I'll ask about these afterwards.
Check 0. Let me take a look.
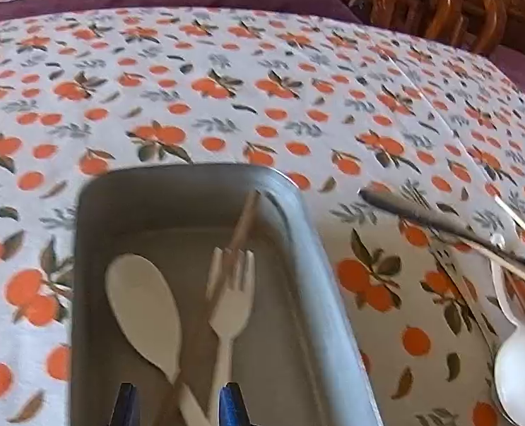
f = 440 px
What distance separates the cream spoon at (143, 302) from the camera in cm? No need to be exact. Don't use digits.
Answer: Twenty-one centimetres
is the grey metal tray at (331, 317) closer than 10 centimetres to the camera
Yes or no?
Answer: No
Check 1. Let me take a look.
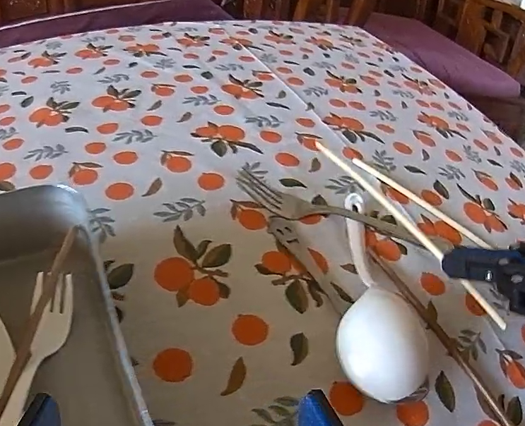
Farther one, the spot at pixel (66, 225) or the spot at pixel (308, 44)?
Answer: The spot at pixel (308, 44)
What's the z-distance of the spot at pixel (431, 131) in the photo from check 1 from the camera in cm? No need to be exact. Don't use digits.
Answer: Forty-eight centimetres
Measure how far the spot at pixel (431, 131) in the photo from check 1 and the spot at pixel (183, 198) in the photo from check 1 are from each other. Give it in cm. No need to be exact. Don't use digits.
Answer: Thirty-two centimetres
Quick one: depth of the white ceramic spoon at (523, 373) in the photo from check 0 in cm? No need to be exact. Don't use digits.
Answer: Twenty-one centimetres
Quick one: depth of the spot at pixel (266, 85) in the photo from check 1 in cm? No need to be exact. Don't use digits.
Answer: Fifty centimetres
